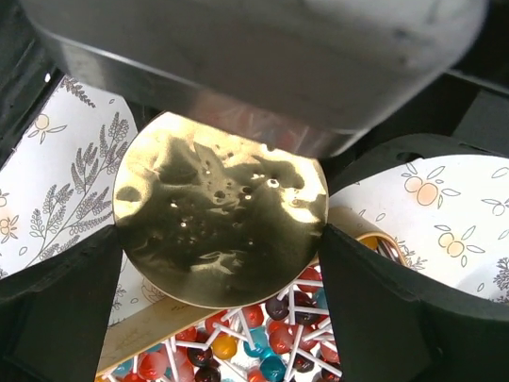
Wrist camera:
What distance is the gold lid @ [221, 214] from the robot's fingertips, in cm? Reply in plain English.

The gap from the gripper tips to the gold lid @ [221, 214] is around 1.4 cm.

